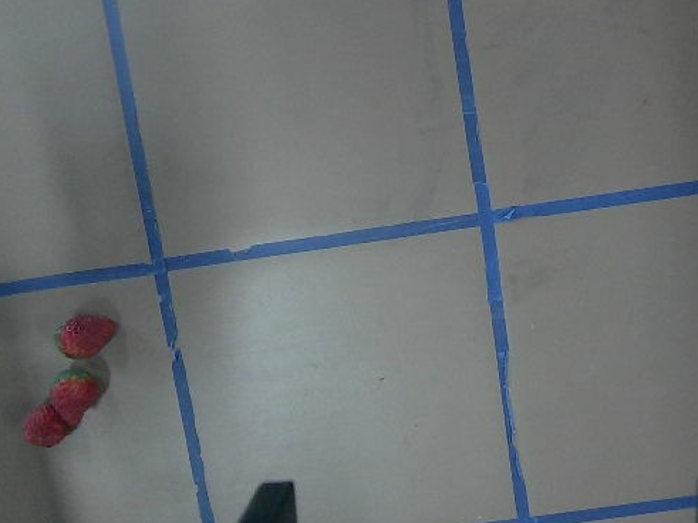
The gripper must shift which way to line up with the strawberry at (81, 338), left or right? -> Left
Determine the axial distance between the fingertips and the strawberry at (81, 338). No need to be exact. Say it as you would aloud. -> Thirty centimetres
